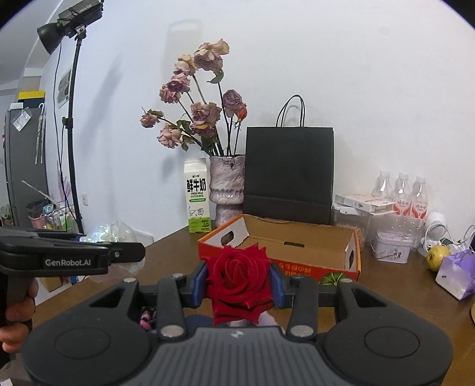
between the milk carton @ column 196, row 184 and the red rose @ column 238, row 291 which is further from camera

milk carton

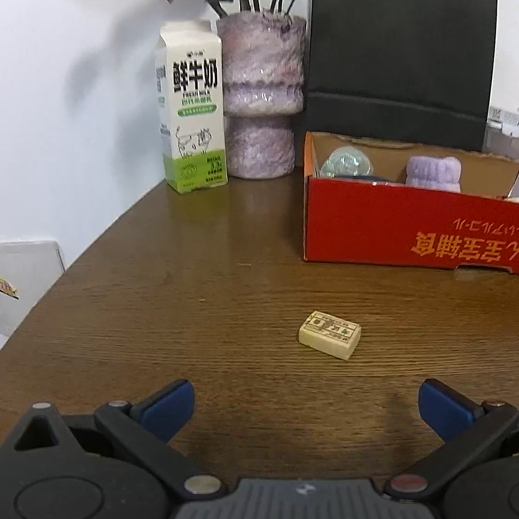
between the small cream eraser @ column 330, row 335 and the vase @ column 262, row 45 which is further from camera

vase

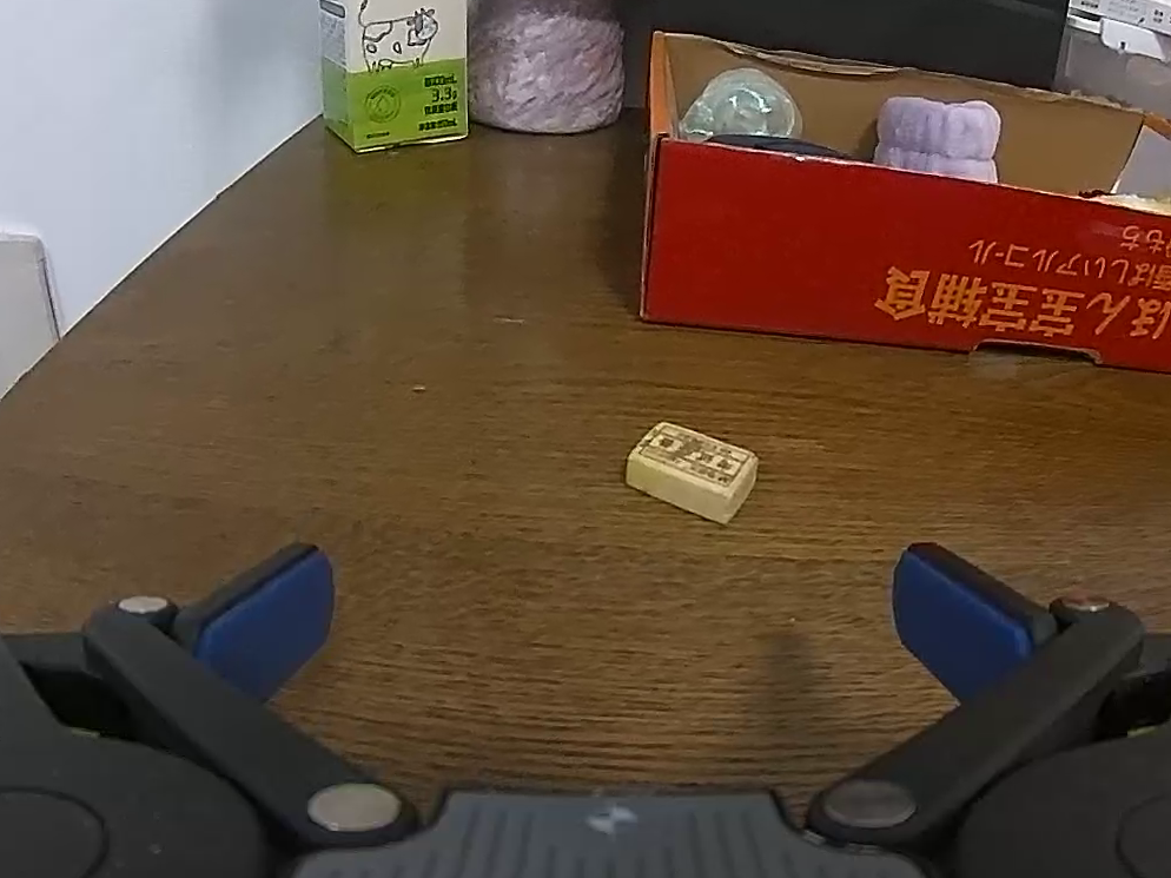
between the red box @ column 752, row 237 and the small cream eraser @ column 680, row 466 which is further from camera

red box

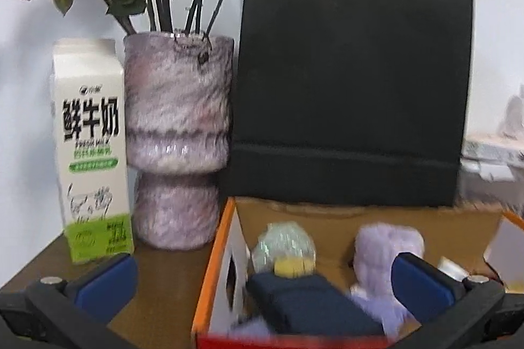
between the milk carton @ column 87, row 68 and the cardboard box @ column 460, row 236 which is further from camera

cardboard box

